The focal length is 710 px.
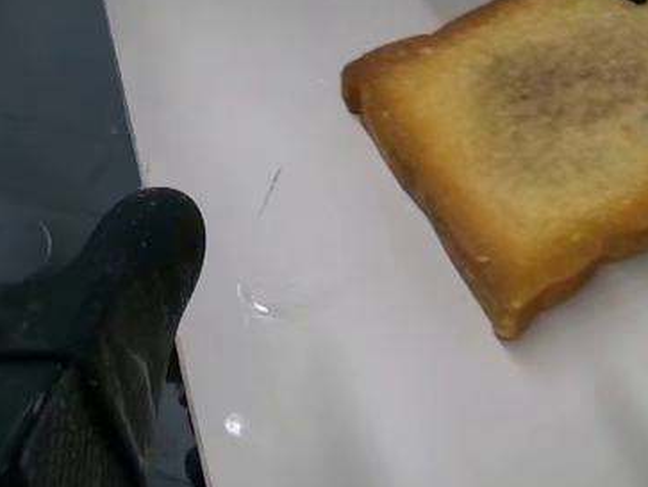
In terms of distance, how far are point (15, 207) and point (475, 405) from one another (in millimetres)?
300

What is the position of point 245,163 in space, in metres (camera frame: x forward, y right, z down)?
(0.260, -0.029, -0.030)

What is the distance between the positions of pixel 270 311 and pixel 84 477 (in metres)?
0.163

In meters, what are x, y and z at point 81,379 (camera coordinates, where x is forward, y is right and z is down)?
(0.068, -0.023, 0.013)

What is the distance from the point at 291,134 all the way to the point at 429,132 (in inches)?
2.26

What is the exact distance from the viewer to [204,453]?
214 millimetres

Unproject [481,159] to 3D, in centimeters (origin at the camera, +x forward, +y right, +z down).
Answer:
(22.4, 5.1, -2.7)

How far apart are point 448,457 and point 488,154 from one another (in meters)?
0.094

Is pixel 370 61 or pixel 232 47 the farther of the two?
pixel 232 47

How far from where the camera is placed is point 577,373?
0.210 meters

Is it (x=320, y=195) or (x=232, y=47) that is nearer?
(x=320, y=195)

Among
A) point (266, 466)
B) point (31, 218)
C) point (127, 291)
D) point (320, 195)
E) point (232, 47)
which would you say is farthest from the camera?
point (31, 218)

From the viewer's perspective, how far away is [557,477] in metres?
0.197

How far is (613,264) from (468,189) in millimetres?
54

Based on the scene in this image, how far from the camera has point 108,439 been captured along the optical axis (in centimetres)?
7.3

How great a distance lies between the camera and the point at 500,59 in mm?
241

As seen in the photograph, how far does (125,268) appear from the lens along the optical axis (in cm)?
8.1

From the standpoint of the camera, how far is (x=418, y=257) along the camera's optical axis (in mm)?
234

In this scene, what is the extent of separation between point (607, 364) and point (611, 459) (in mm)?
28

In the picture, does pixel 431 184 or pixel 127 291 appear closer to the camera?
pixel 127 291

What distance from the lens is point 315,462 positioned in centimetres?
20.8

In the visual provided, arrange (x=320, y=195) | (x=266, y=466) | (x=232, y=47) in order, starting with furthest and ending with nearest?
(x=232, y=47), (x=320, y=195), (x=266, y=466)

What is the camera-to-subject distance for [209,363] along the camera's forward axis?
226 mm
